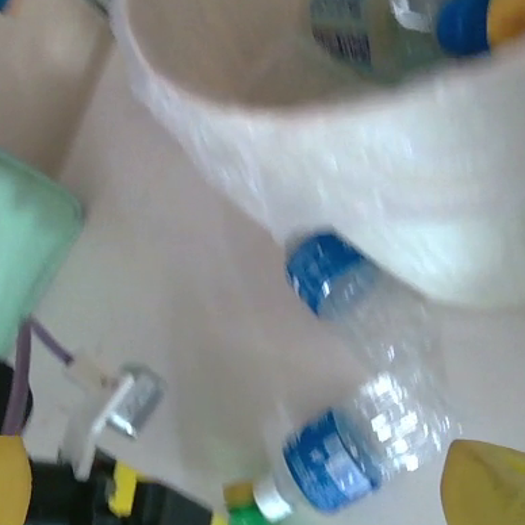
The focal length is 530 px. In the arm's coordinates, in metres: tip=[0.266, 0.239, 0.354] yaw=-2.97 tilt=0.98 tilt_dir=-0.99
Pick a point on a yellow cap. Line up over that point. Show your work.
Yellow cap: at (238, 494)
Where the gripper would land: (484, 490)
Error right in the image ≈ -0.170 m
Error up in the image ≈ -0.004 m
Image right, in the arm's axes = (cos(yaw), sin(yaw)) = (cos(-2.97), sin(-2.97)) = (-0.985, -0.171)
Image up, in the arm's axes = (-sin(yaw), cos(yaw)) = (0.171, -0.985)
Move = error right × image right + error up × image up = -0.170 × (-0.985, -0.171) + (-0.004) × (0.171, -0.985) = (0.167, 0.033) m
Goal = tip + move = (0.266, 0.239) + (0.167, 0.033) = (0.433, 0.272) m
Distance to move = √(0.167² + 0.033²) = 0.170 m
Lined up before moving (within 0.02 m)? 0.170 ≥ 0.02, so no
